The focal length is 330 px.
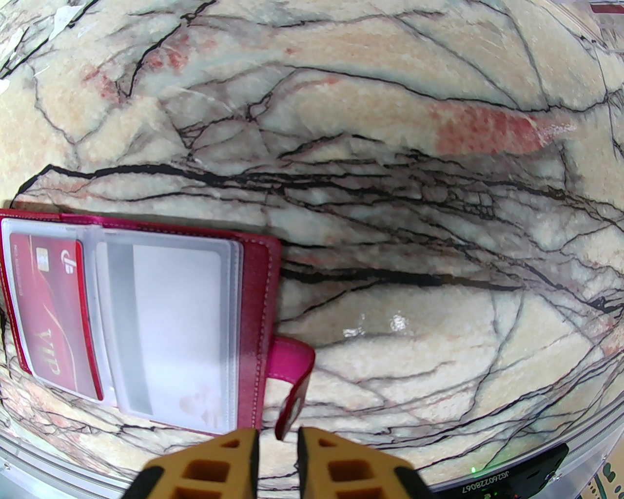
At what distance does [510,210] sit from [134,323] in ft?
0.55

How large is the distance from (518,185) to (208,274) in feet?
0.45

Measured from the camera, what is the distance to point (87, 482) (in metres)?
0.18

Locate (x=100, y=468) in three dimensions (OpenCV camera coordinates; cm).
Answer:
(-13.4, 15.9, 16.9)

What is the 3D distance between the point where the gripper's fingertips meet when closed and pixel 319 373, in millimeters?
48

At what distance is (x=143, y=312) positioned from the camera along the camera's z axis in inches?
4.87

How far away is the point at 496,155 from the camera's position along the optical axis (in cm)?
11.0

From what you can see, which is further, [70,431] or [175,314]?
[70,431]

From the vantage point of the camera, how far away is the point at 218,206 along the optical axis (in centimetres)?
12.2

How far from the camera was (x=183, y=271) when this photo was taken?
119 millimetres

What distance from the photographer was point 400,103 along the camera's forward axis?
10.9 cm

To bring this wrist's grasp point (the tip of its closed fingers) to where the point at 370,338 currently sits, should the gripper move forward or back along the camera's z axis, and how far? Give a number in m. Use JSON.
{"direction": "forward", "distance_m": 0.041}

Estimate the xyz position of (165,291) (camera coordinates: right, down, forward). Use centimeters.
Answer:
(-4.5, 1.5, 12.1)

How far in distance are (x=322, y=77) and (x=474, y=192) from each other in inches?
2.97

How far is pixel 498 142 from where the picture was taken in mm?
108

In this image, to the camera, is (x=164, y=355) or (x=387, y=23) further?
(x=164, y=355)

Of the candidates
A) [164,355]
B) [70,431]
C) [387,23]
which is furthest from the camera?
[70,431]

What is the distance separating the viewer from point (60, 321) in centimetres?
12.8

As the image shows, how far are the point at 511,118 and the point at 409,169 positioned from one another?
0.196 feet

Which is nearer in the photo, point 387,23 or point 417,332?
point 387,23

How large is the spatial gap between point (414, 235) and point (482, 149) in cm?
4.8

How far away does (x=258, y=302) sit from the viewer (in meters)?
0.12

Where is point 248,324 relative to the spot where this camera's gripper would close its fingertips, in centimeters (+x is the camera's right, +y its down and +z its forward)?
(-1.5, -2.1, 3.3)

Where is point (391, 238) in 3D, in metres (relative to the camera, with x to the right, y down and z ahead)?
(0.042, -0.005, 0.121)

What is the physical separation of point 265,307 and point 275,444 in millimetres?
83

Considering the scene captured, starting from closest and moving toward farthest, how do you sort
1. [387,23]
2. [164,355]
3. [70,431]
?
[387,23]
[164,355]
[70,431]

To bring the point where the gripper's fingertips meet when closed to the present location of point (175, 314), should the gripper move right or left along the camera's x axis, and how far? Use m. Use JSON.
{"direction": "left", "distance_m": 0.044}
